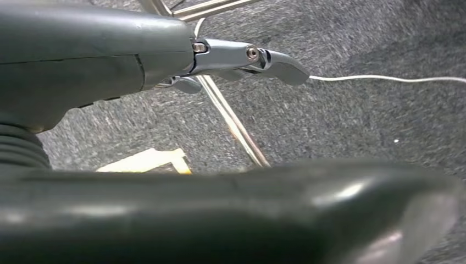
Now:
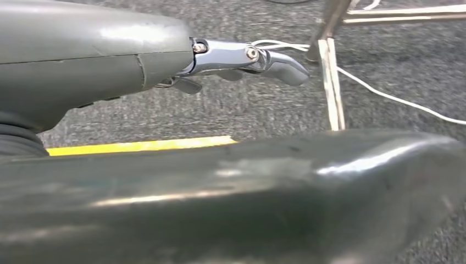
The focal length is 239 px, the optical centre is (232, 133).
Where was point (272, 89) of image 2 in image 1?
[171, 95]
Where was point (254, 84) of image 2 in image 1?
[153, 96]
